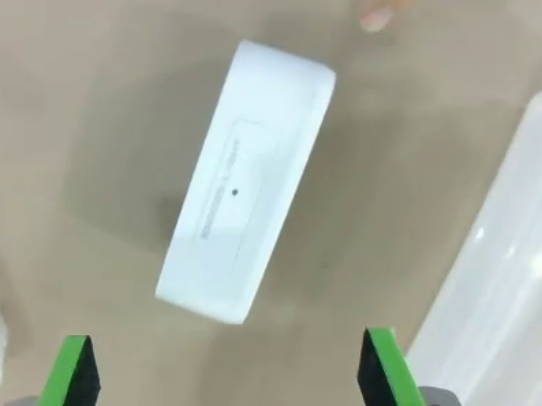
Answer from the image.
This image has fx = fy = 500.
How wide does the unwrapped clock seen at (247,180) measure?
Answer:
approximately 4.7 centimeters
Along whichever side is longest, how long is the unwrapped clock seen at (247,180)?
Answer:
approximately 13.1 centimeters
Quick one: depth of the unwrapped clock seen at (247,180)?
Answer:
approximately 22.4 centimeters
